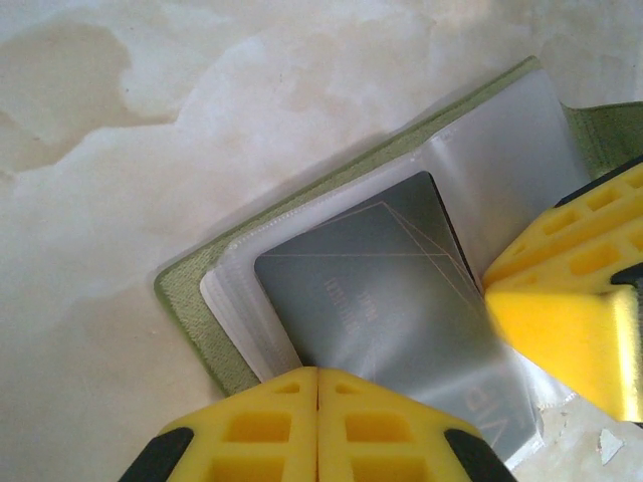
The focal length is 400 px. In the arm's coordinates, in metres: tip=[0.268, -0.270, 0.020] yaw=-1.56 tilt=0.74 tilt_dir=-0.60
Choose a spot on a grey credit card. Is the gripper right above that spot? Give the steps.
Grey credit card: pixel (372, 291)
Spot straight below the gripper: (304, 382)
Offset right in the picture ≈ 0.016 m
Offset up in the picture ≈ 0.023 m
Picture right, in the arm's axes = (cos(yaw), sin(yaw)) = (cos(-1.56), sin(-1.56)) = (0.011, -1.000)
Picture up, in the arm's axes = (-sin(yaw), cos(yaw)) = (1.000, 0.011)
Move = offset right * picture right + offset up * picture up = 0.016 * (0.011, -1.000) + 0.023 * (1.000, 0.011) = (0.023, -0.016) m
New position = tip + move = (0.268, -0.270) + (0.023, -0.016) = (0.291, -0.286) m
Length of the move = sqrt(0.023^2 + (-0.016)^2) = 0.028 m
Lined up (within 0.02 m)? 0.028 >= 0.02, so no
